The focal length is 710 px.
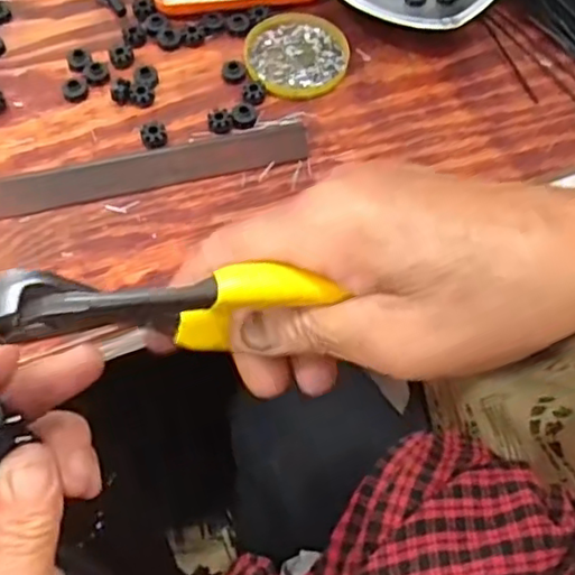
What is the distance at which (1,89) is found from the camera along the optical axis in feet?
1.81

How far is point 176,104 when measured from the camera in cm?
55.2

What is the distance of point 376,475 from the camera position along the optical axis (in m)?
0.55

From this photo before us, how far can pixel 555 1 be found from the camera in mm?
593

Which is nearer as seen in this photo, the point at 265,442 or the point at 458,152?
the point at 458,152

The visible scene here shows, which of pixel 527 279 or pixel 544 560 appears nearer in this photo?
pixel 527 279

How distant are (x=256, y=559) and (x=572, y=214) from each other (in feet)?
1.66

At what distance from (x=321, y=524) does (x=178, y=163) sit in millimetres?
315

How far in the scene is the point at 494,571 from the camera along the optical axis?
50.0 centimetres

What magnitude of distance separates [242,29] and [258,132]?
0.11 m

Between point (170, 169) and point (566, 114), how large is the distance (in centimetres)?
31.6

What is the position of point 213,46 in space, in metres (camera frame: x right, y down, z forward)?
(-0.062, -0.201, 0.578)

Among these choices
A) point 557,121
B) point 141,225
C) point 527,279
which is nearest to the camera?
point 527,279

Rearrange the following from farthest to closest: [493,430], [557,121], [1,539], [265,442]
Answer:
[493,430] → [265,442] → [557,121] → [1,539]

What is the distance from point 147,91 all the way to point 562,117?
0.33 meters

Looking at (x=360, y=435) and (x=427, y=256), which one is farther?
(x=360, y=435)

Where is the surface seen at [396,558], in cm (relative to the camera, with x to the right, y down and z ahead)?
(7.8, 19.3, 52.1)

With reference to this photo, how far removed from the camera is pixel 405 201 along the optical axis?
203 mm

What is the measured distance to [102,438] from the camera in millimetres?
1058

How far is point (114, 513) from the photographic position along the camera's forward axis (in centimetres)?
107.2

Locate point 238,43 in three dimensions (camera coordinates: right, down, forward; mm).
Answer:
(-41, -204, 577)

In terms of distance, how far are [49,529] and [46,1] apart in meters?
0.49

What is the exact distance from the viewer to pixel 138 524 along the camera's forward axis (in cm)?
107.6
